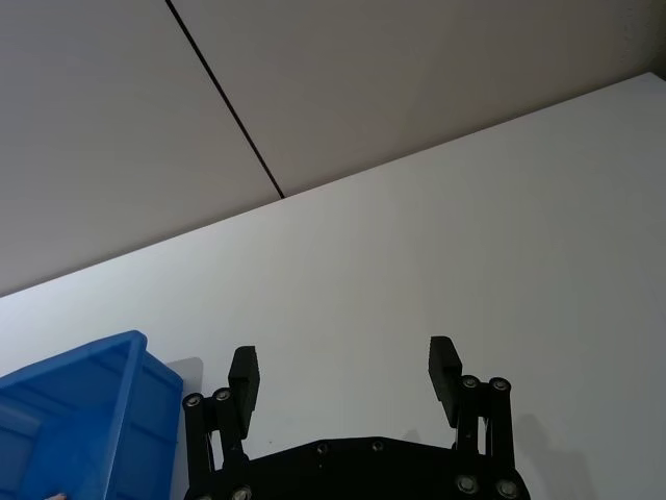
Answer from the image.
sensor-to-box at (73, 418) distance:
0.393 m
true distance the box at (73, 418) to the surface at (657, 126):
0.613 m
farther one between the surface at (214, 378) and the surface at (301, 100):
the surface at (301, 100)
